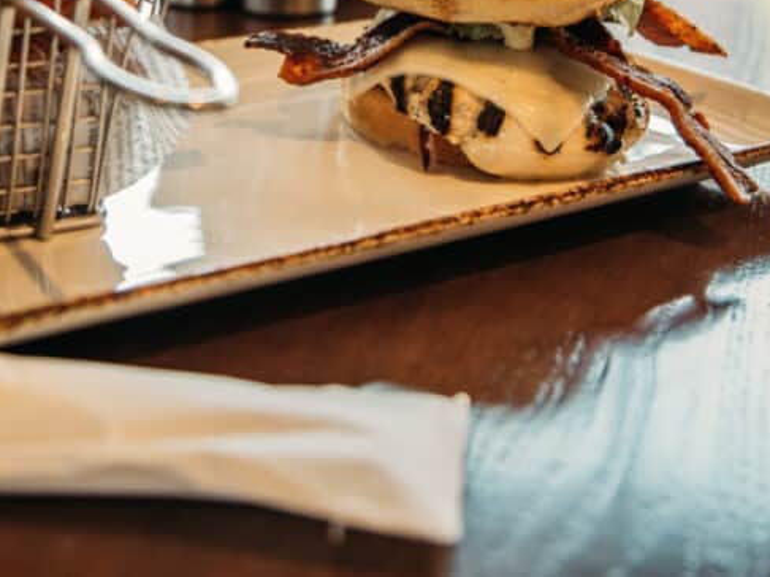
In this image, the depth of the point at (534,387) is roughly 63.7 cm.
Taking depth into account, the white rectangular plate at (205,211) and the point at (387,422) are 14.7 cm apart.
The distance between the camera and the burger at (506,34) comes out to 77.3 cm.
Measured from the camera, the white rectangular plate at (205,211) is 71.7 cm away.
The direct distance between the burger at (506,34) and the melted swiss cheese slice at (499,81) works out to 2.6 cm.
